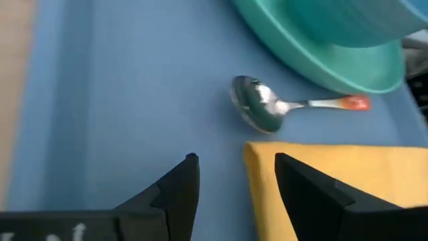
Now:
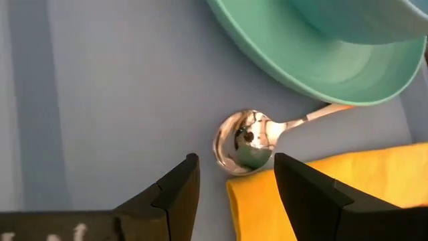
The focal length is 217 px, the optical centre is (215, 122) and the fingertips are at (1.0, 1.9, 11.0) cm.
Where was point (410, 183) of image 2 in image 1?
[410, 180]
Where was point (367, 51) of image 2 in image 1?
[353, 55]
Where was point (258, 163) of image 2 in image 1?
[272, 126]
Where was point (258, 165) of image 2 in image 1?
[273, 128]
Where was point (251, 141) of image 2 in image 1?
[265, 106]
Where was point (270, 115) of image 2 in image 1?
[277, 93]
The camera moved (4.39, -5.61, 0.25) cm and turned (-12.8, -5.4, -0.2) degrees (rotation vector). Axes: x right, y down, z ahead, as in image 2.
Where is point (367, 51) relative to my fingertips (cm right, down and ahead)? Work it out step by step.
Match in image 1: (353, 55)
Lens distortion: small
With the camera's turn undone = (353, 55) rotated by (12.8, 5.4, 0.2) degrees = (401, -10)
Parallax in y = -10 - 51 = -61 px
Pixels from centre = -10 - 122 = -132 px
Depth = (focal length * move down - pixels from centre * move ahead) / parallax = (217 * (-5.61) - (-132) * 0.25) / (-61) = (-1217.37 - (-33)) / (-61) = -1184.37 / (-61) = 19.4 cm
Right of the camera: about 13.7 cm
Down from the camera: about -6.5 cm
From the fingertips = (right, down, depth) - fingertips = (13.7, -6.5, 19.4) - (1.0, 1.9, 11.0) = (12.7, -8.4, 8.4) cm
Between the fingers? no
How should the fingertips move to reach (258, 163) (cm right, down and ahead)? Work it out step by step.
Match in image 1: (272, 126)
Lens distortion: small
With the camera's turn undone = (272, 126) rotated by (12.8, 5.4, 0.2) degrees = (296, 76)
Parallax in y = 76 - 163 = -87 px
Pixels from centre = 76 - 122 = -46 px
Depth = (focal length * move down - pixels from centre * move ahead) / parallax = (217 * (-5.61) - (-46) * 0.25) / (-87) = (-1217.37 - (-11.5)) / (-87) = -1205.87 / (-87) = 13.9 cm
Right of the camera = (x - centre x) * depth / focal length = (258 - 215) * 13.9 / 217 = 2.8 cm
Down from the camera = (y - centre y) * depth / focal length = (163 - 122) * 13.9 / 217 = 2.6 cm
From the fingertips = (right, down, depth) - fingertips = (2.8, 2.6, 13.9) - (1.0, 1.9, 11.0) = (1.8, 0.7, 2.9) cm
Between the fingers? no
